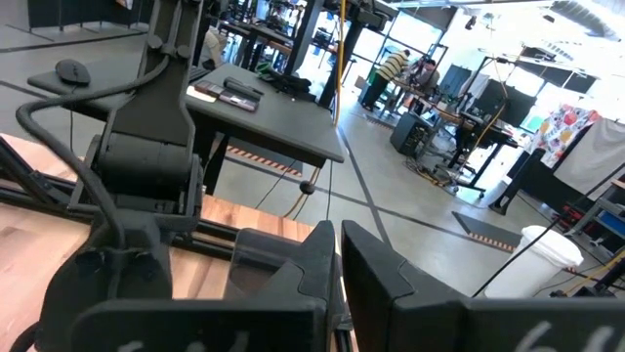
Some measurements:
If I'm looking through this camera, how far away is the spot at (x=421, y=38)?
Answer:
525cm
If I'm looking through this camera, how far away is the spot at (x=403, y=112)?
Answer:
562cm
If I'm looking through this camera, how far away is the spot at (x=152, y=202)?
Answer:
23cm
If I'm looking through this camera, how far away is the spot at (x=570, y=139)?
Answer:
510cm
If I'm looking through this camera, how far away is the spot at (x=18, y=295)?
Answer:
39cm
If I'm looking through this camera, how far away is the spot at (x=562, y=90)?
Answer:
501cm
